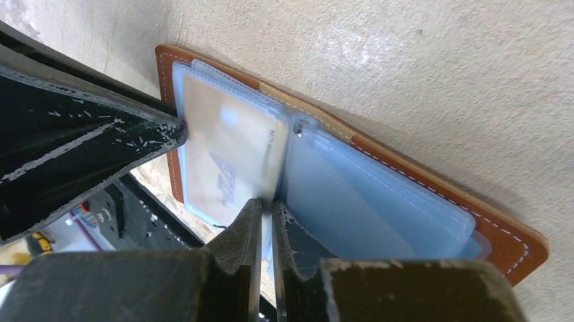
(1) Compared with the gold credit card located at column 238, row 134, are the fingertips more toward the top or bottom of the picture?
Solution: Bottom.
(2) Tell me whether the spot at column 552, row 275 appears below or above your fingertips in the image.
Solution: Below.
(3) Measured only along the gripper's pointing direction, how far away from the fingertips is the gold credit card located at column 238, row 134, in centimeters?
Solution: 1.5 cm.
